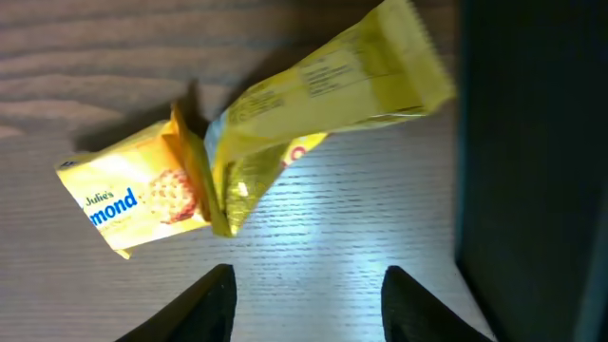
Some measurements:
Do we move right or left to line up with the yellow candy packet @ (370, 82)? Reply in plain English.
Answer:
Right, no doubt.
Range to the yellow candy packet @ (370, 82)? Round it. Reply in plain English.
Answer:
4 inches from the camera.
